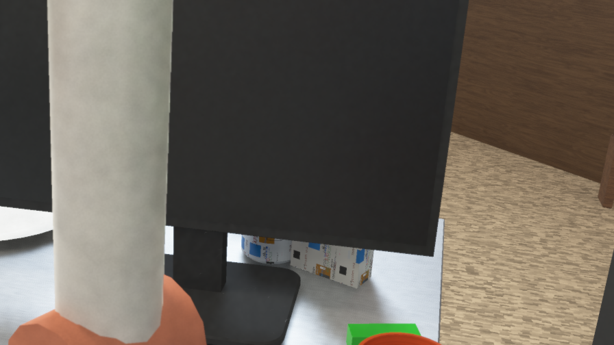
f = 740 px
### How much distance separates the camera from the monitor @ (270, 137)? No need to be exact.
75 cm.

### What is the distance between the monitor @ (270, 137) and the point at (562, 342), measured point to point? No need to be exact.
205 cm.

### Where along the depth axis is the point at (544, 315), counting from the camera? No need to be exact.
266 cm.

